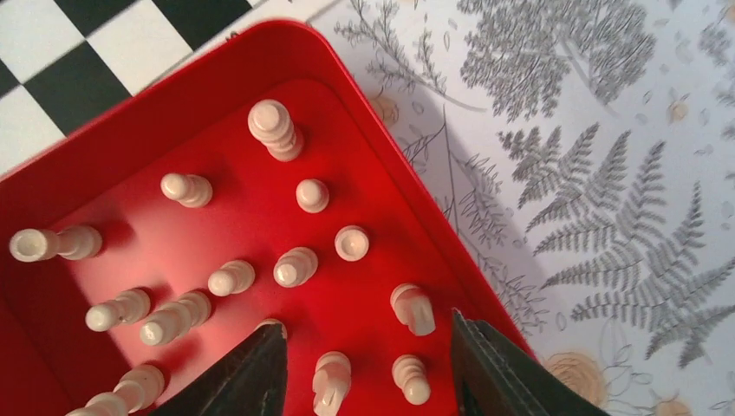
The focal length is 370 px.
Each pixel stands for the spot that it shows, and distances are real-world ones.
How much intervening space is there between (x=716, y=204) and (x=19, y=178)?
1.032ft

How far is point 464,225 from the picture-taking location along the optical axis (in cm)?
19.0

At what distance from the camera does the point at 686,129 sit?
0.652 ft

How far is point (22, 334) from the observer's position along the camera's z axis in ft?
0.56

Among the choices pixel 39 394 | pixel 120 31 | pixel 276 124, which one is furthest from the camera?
pixel 120 31

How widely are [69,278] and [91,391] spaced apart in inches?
2.13

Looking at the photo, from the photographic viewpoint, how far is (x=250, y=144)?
0.18 meters

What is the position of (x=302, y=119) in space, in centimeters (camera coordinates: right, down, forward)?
(-3.3, -4.5, 18.4)

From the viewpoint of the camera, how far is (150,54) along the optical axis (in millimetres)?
182

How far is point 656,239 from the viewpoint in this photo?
0.642 ft

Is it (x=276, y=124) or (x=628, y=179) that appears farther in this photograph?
(x=628, y=179)

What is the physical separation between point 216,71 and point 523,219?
0.516 feet

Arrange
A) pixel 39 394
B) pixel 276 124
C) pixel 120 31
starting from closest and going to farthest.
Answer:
pixel 276 124
pixel 39 394
pixel 120 31

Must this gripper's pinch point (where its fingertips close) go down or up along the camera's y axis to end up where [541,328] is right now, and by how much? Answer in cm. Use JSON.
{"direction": "down", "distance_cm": 2.6}

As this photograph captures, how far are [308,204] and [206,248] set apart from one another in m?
0.06

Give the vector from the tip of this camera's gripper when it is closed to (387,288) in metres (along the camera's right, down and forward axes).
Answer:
(0.007, 0.004, 0.089)

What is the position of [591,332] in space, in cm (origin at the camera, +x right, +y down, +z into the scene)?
(11.6, 6.3, 19.2)

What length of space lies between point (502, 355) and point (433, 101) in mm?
147

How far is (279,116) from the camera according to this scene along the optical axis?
0.14 metres

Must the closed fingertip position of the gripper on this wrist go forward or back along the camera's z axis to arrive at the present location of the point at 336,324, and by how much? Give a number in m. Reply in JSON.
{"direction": "forward", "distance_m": 0.087}

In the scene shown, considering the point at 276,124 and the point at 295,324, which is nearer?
the point at 276,124

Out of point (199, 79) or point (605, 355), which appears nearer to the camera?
point (199, 79)

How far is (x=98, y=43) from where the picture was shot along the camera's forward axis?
0.18m

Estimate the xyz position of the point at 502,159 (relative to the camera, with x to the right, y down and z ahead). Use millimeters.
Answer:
(69, -27, 192)

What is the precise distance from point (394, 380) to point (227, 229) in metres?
0.11

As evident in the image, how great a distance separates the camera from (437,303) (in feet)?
0.61

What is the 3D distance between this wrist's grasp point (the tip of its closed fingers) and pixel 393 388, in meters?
0.10
